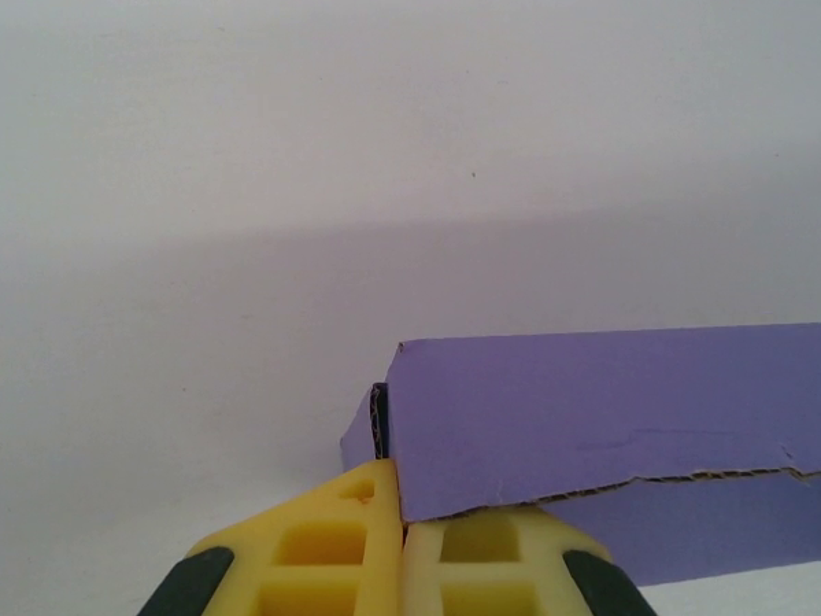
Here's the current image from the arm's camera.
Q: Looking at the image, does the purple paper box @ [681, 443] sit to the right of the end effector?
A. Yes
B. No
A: A.
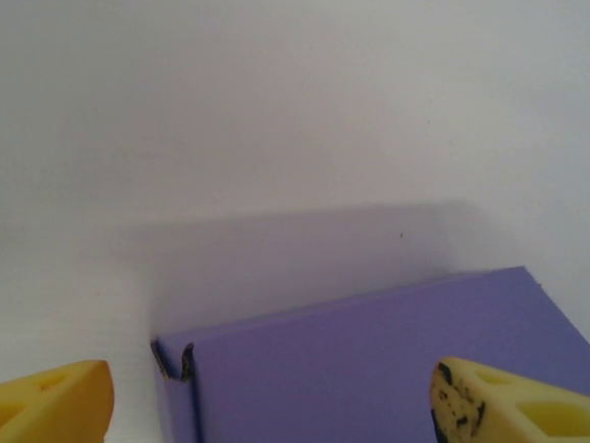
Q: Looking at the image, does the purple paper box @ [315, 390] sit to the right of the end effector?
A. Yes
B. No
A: A.
